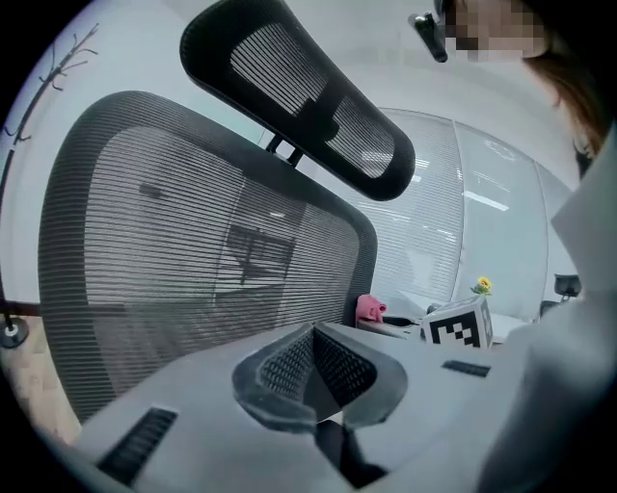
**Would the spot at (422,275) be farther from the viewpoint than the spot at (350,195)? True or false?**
False

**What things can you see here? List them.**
Mesh office chair, coat stand, pink item, marker box, yellow flower, gripper, part of a person

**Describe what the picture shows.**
A fisheye view from a gripper shows a black mesh office chair with a headrest in a room with glass panels, with a person partly visible at the right.

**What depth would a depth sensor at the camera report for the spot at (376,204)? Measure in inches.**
36.9 in

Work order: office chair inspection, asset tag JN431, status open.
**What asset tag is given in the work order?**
JN431

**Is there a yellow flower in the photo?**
Yes, there is.

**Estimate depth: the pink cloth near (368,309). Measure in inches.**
8.8 in

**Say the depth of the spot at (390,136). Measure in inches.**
7.8 in

